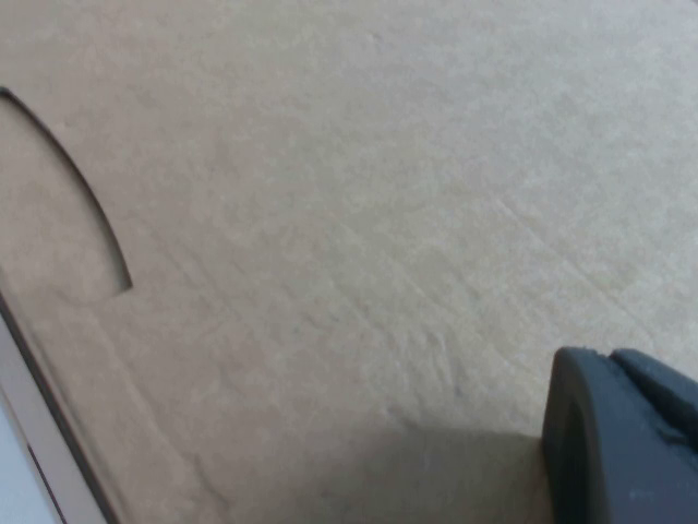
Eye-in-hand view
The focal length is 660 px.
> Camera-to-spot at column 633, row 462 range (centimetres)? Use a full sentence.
From where the picture was taken, the spot at column 633, row 462 is about 8.3cm away.
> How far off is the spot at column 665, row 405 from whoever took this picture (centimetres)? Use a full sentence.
The camera is separated from the spot at column 665, row 405 by 9.4cm.
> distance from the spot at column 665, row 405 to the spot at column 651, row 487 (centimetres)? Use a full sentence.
The direct distance between the spot at column 665, row 405 and the spot at column 651, row 487 works out to 2.0cm.
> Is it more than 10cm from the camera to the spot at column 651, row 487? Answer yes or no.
No.
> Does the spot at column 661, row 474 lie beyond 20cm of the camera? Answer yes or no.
No.
